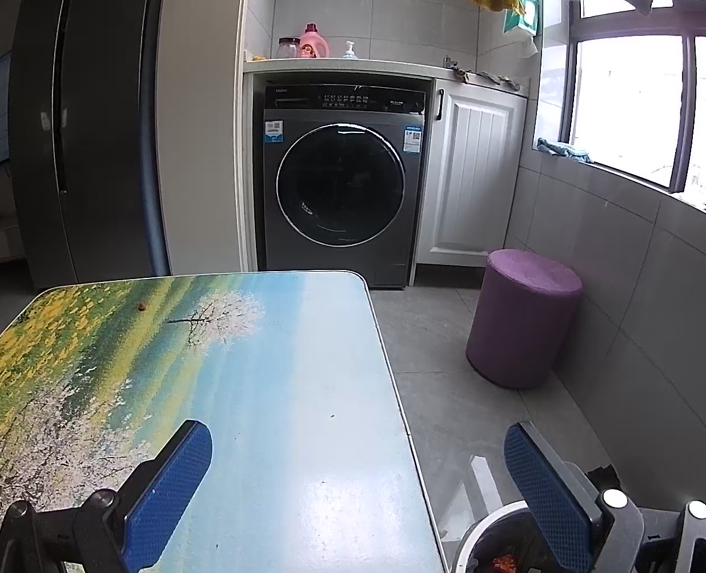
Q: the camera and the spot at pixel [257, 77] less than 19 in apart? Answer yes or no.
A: no
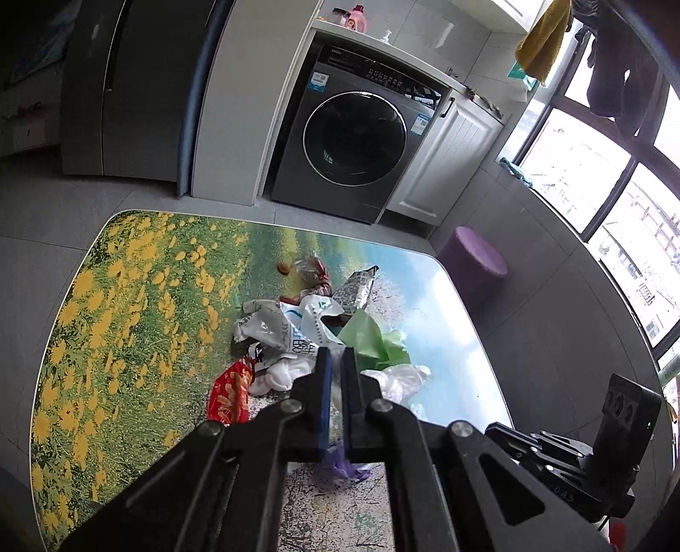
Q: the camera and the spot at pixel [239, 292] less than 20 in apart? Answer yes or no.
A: yes
